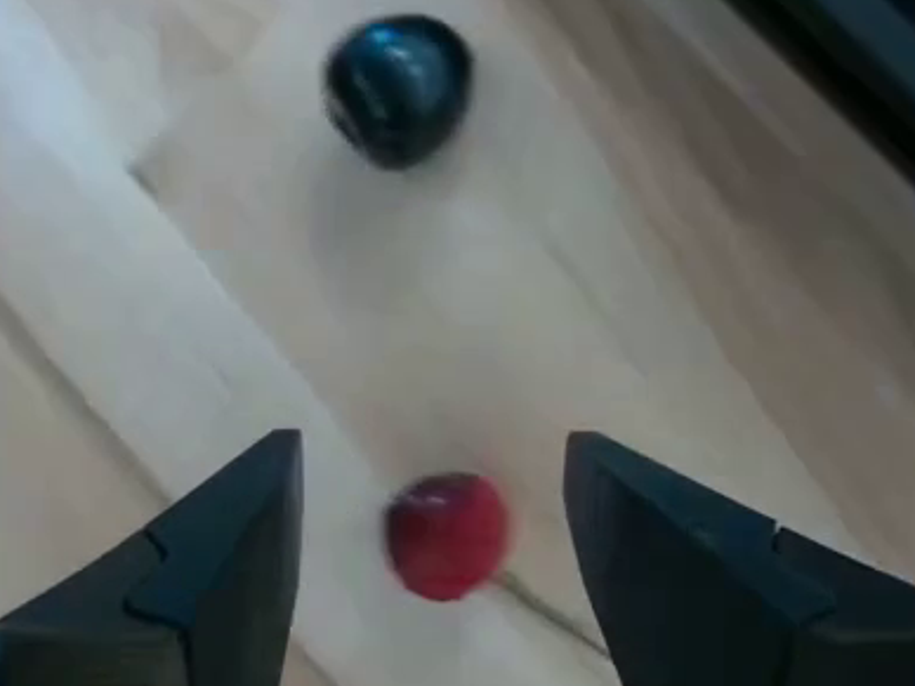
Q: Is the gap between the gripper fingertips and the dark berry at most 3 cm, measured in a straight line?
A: No.
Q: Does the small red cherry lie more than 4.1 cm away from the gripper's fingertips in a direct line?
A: No.
